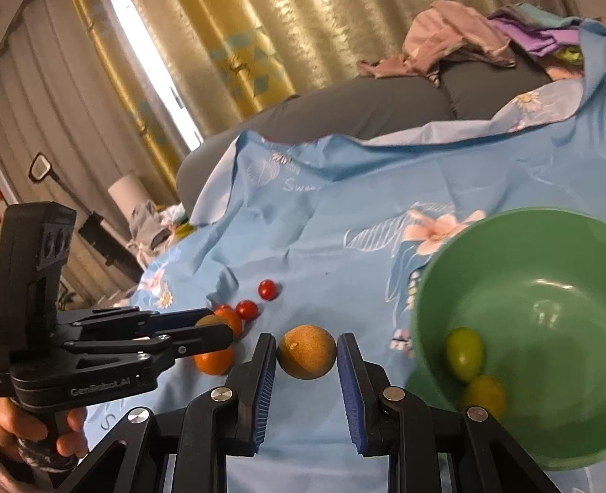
[request] How far is the surface at (x=91, y=335) from the surface at (x=173, y=287)?
A: 562 mm B: 340 mm
[reply] B: 340 mm
[request] How far from the surface at (x=460, y=305) is the surface at (x=463, y=193)?
A: 115 mm B: 221 mm
[reply] B: 221 mm
[request] the depth at the surface at (x=195, y=295)?
A: 406 mm B: 235 mm C: 1215 mm D: 702 mm
[reply] A: 406 mm
[request] Which of these two is further from the camera: the surface at (x=173, y=287), the surface at (x=91, y=335)?
A: the surface at (x=91, y=335) B: the surface at (x=173, y=287)
[reply] B: the surface at (x=173, y=287)
[request] At what distance from the camera does the surface at (x=399, y=299) appear?
A: 81 mm B: 504 mm C: 274 mm D: 149 mm
[reply] C: 274 mm
[request] Which has more distance from the camera: the surface at (x=460, y=305) or the surface at (x=290, y=198)?
A: the surface at (x=290, y=198) B: the surface at (x=460, y=305)
[reply] A: the surface at (x=290, y=198)
[request] Tell me how far into the scene the surface at (x=463, y=193) sits, measured from the camera.
A: 791 mm B: 360 mm
[reply] B: 360 mm
[request] How far apart are the surface at (x=290, y=198) and the surface at (x=399, y=299) in real space, point to point?
A: 3725 mm B: 1772 mm C: 401 mm D: 843 mm
[reply] C: 401 mm
